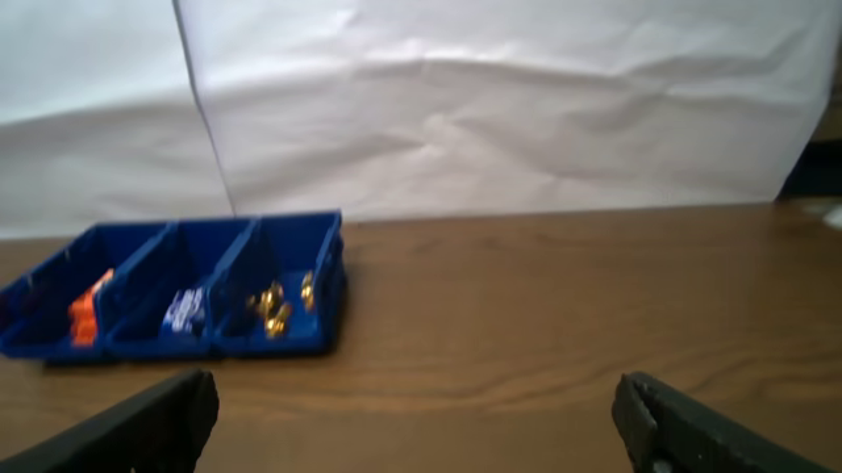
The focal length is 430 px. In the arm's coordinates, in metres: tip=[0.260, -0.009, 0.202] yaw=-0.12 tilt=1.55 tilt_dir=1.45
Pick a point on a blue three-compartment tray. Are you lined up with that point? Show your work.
Blue three-compartment tray: at (265, 242)
Spot straight below the gripper: below the image
Offset right in the image ~ -0.194 m
Offset up in the image ~ 0.354 m
Image right, in the arm's axes = (cos(yaw), sin(yaw)) = (cos(-0.12), sin(-0.12)) = (0.993, -0.120)
Image up, in the arm's axes = (-sin(yaw), cos(yaw)) = (0.120, 0.993)
Move = offset right * image right + offset up * image up = -0.194 * (0.993, -0.120) + 0.354 * (0.120, 0.993) = (-0.150, 0.375) m
New position = tip + move = (0.260, -0.009) + (-0.150, 0.375) = (0.110, 0.366) m
Length of the move = sqrt((-0.150)**2 + 0.375**2) = 0.404 m
Lined up (within 0.02 m)? 0.404 >= 0.02, so no
